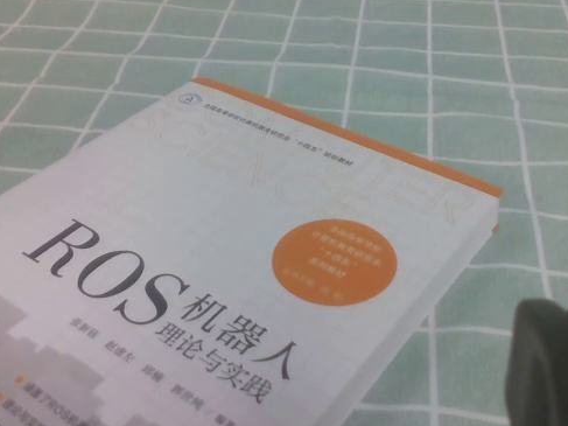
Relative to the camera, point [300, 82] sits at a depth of 42.0 cm.
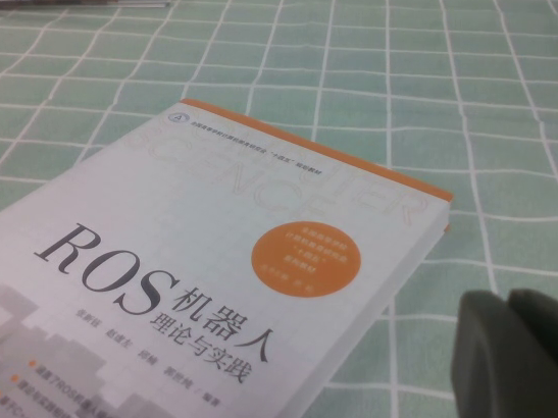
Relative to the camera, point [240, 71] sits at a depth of 45.4 cm.
